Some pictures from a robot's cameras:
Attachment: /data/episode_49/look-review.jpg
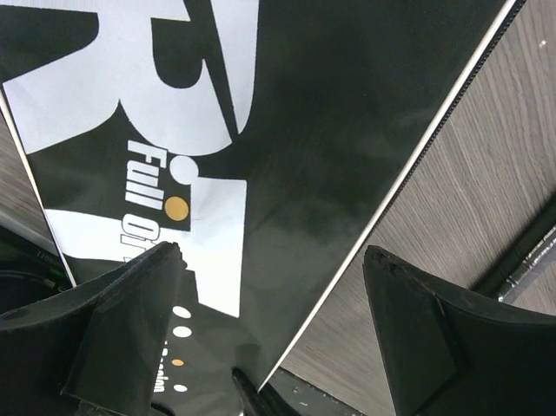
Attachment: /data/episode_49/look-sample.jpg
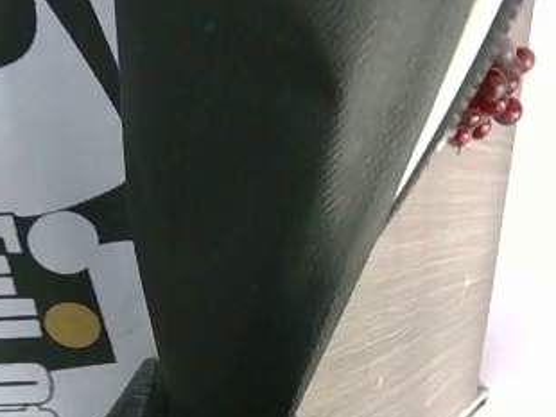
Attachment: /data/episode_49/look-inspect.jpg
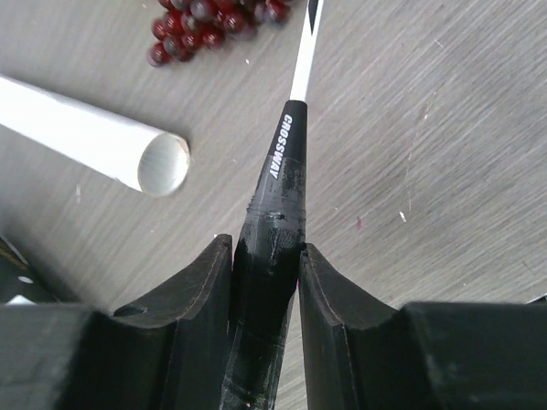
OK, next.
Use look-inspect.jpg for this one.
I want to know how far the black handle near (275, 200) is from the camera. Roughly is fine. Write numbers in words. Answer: thirteen centimetres
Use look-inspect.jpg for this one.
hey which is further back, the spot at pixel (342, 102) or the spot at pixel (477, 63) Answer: the spot at pixel (342, 102)
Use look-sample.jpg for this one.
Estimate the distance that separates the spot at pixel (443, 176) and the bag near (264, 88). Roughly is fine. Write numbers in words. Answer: fifty-five centimetres
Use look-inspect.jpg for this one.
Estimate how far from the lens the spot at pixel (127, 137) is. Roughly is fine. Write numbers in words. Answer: thirty-four centimetres
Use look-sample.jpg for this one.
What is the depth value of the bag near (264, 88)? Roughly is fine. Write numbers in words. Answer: eight centimetres
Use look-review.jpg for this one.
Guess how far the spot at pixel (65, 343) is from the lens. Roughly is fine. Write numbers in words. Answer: seven centimetres
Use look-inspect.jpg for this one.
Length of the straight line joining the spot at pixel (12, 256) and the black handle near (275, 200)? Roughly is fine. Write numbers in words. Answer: fifty-three centimetres
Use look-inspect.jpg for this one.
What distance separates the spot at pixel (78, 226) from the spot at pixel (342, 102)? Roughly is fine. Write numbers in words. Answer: forty centimetres
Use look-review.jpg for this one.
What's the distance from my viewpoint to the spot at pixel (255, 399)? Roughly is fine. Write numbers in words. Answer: twenty-five centimetres
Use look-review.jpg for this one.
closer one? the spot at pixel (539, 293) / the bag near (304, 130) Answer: the bag near (304, 130)
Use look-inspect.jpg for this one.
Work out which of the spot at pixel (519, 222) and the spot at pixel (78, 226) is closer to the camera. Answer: the spot at pixel (519, 222)
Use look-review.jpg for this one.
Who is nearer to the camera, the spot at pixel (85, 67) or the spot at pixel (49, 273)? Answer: the spot at pixel (85, 67)
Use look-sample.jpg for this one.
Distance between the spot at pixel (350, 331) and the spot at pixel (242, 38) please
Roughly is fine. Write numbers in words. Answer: forty centimetres
